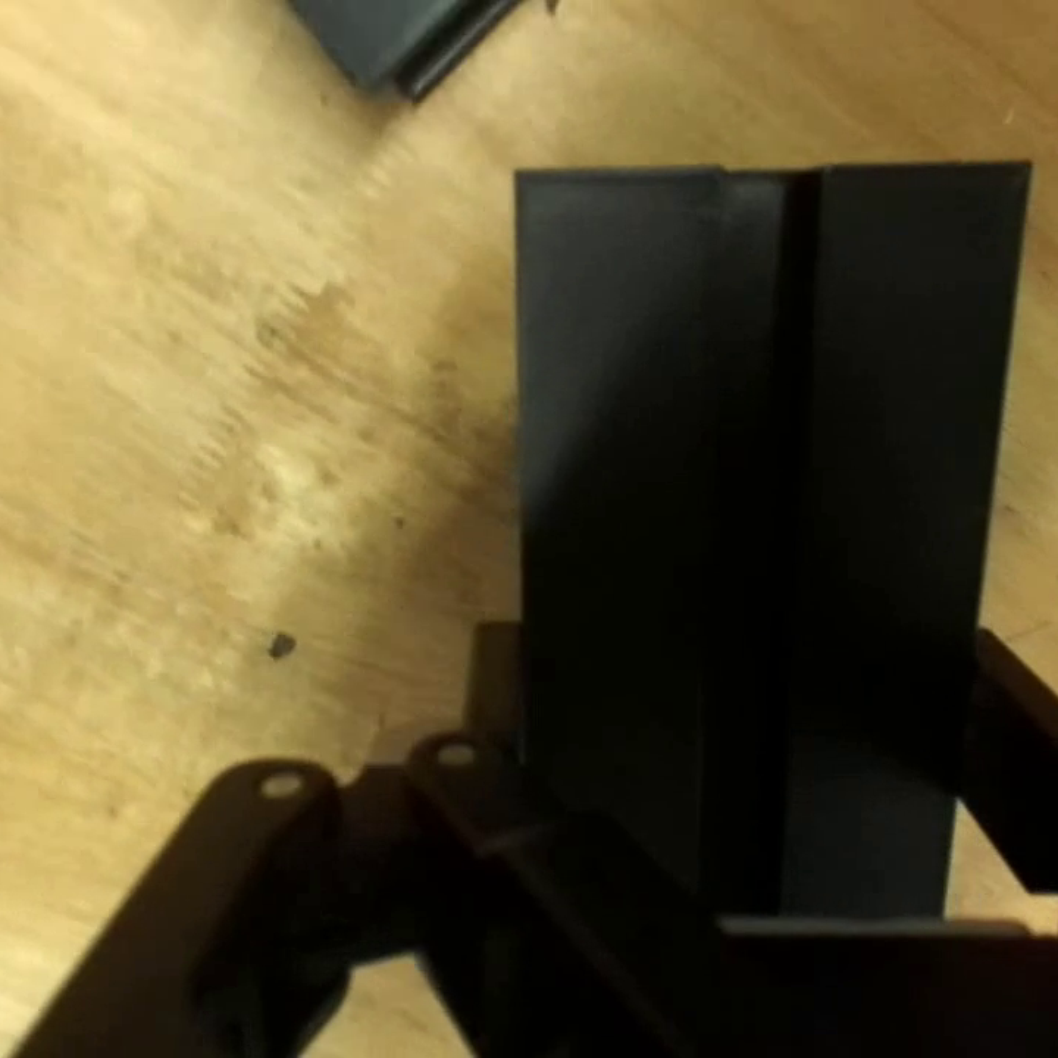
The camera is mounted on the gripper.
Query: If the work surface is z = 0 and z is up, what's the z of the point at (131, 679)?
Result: Roughly 0.0 inches.
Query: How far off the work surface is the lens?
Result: Roughly 8.9 inches.
